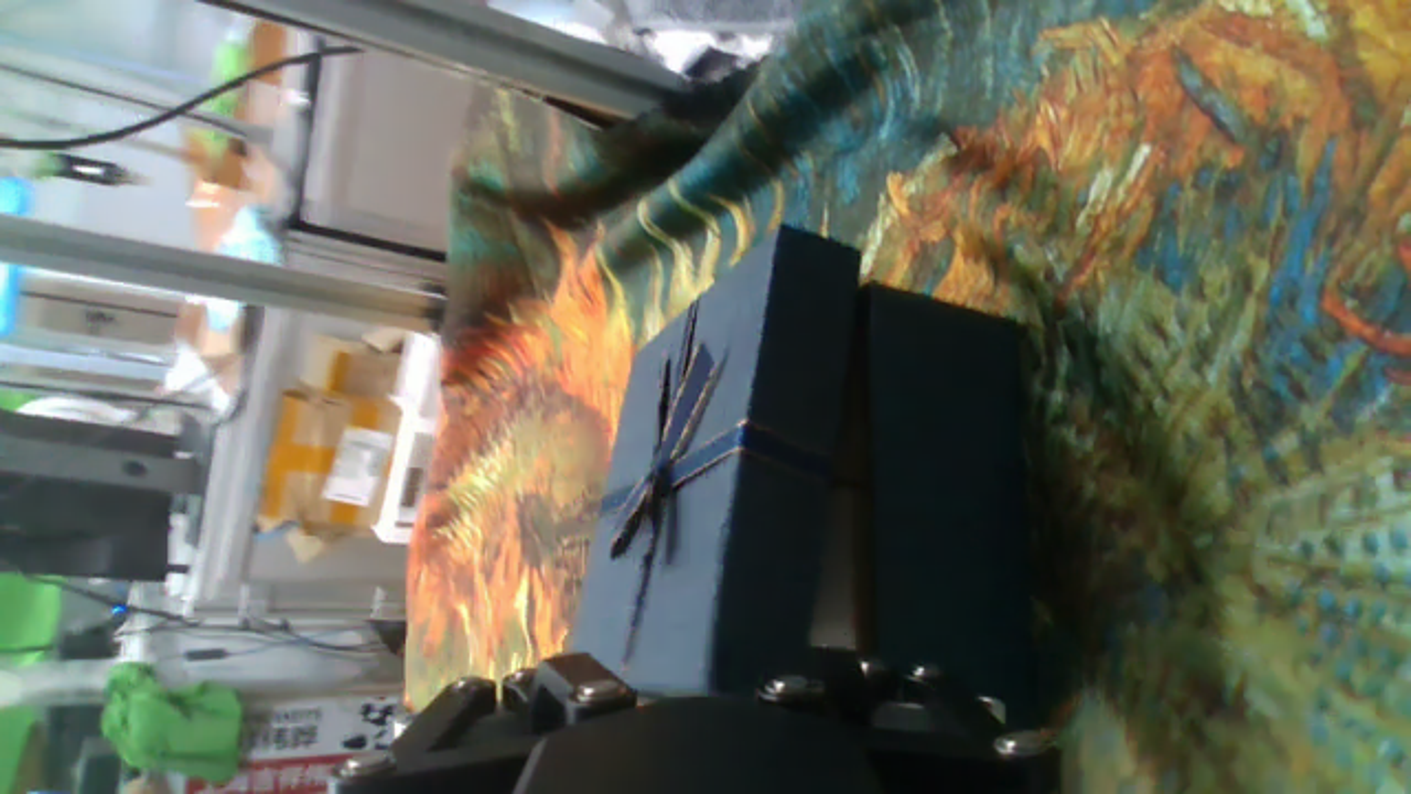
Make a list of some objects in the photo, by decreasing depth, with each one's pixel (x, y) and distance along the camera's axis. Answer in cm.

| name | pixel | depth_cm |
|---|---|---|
| green plastic bag | [190, 731] | 267.9 |
| cardboard box | [334, 365] | 182.7 |
| cardboard box | [327, 466] | 168.9 |
| dark blue gift box | [803, 457] | 30.0 |

